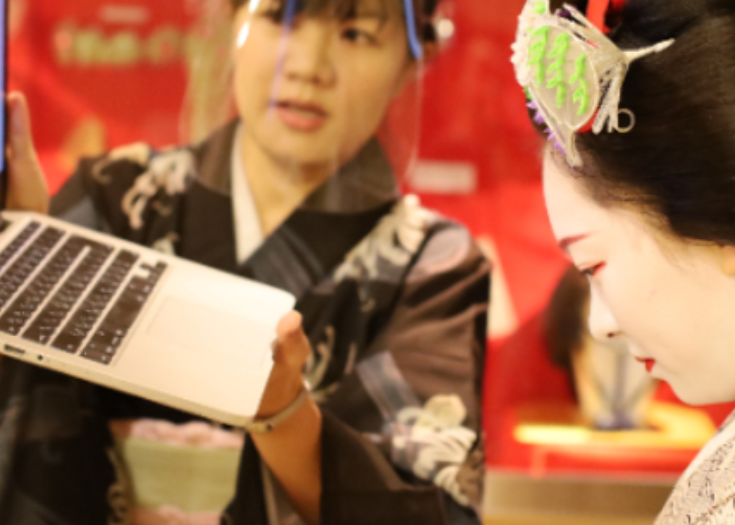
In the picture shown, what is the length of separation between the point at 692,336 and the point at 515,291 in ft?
4.08

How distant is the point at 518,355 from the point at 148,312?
44.7 inches

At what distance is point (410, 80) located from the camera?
133 centimetres

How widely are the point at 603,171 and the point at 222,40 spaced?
0.67m

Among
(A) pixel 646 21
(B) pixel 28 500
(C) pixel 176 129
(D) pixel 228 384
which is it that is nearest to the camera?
(A) pixel 646 21

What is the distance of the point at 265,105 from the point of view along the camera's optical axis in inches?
49.8

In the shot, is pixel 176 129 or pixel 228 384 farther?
pixel 176 129

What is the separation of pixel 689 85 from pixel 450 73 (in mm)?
1325

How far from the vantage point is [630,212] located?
81 centimetres

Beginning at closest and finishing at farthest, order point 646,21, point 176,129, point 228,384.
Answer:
point 646,21
point 228,384
point 176,129

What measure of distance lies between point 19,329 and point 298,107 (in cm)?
42

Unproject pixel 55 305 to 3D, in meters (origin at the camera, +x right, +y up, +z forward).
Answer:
(-0.29, -0.04, 1.04)

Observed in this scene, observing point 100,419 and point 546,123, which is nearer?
point 546,123

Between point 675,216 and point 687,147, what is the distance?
2.2 inches

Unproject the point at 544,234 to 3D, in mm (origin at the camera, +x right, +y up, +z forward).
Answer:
(327, 51, 2047)

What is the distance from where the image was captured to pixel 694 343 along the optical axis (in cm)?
83

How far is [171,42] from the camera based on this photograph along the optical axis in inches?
81.1

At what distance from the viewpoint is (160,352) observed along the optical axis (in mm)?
1020

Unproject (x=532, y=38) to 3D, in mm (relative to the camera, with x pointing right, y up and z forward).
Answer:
(120, 162, 797)

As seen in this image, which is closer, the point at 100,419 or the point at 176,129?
the point at 100,419

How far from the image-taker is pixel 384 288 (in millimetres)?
1282

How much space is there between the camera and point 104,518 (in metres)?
1.31

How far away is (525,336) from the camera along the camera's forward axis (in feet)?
6.83
